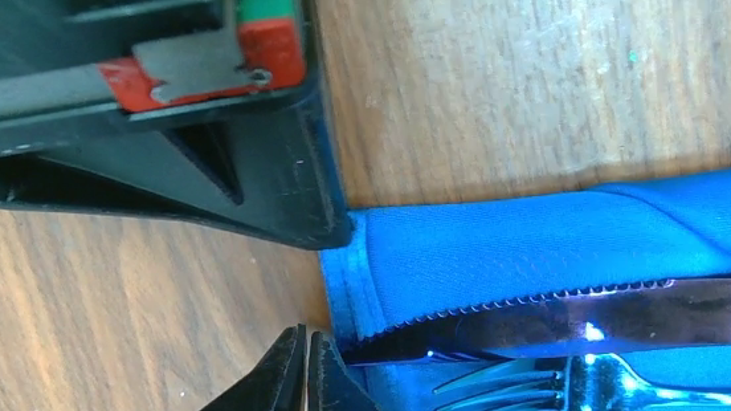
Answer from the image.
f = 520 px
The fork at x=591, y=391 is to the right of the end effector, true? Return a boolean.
true
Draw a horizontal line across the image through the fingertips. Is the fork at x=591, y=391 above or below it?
below
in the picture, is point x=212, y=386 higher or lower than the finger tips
lower
